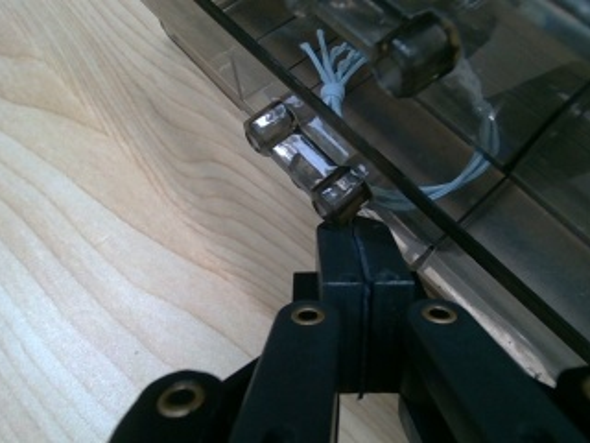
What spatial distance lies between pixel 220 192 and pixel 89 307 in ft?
0.198

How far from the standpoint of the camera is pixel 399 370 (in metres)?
0.076

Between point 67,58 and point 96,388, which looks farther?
point 67,58

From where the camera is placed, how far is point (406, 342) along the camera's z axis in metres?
0.068

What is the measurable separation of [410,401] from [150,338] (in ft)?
0.312

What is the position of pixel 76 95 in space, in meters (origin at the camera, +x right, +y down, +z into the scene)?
(-0.094, -0.054, 0.177)

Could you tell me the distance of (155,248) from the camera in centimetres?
14.9

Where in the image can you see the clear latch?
(306, 159)

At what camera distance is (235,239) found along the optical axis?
0.489 feet

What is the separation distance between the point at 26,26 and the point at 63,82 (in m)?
0.041

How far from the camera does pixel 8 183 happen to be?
16.1cm

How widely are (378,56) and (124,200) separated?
12.2cm

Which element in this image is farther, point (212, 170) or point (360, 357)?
point (212, 170)

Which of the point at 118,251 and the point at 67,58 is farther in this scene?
the point at 67,58

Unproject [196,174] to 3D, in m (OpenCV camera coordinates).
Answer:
(-0.038, -0.019, 0.160)

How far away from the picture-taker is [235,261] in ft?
0.478

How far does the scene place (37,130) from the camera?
0.170 meters

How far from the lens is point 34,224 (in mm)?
154
